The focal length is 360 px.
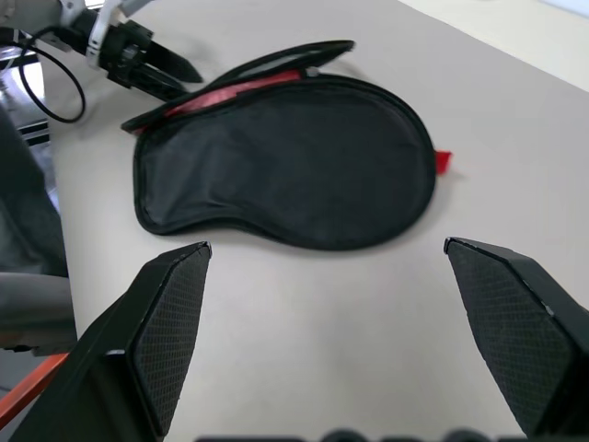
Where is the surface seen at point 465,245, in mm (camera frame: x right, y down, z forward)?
(47, 7, 96)

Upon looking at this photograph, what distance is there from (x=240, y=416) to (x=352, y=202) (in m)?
0.179

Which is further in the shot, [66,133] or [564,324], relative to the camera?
[66,133]

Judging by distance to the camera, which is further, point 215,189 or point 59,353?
point 59,353

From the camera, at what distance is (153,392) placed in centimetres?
6.6

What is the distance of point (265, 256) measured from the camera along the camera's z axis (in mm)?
281

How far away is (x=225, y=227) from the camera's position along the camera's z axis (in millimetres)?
303

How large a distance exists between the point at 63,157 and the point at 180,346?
371 millimetres

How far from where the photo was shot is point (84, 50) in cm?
37.5

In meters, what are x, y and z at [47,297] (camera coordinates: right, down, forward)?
(-0.340, 0.108, 0.503)

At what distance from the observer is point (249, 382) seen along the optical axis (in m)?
0.220

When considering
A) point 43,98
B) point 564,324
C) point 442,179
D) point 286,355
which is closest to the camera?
point 564,324

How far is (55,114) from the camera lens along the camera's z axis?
0.413 metres

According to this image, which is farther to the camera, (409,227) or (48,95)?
(48,95)

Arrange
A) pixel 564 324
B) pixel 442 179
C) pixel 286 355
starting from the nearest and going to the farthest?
pixel 564 324
pixel 286 355
pixel 442 179

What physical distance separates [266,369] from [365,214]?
0.143 metres

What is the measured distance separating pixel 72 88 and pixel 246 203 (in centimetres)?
30.8

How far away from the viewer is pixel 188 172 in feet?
1.056

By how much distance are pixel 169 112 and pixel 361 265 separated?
23.0 cm

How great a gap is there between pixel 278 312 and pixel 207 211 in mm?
102

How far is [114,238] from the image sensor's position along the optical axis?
30.6 centimetres

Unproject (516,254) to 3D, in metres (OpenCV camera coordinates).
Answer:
(0.051, 0.008, 0.081)

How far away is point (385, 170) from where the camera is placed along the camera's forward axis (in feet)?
1.047
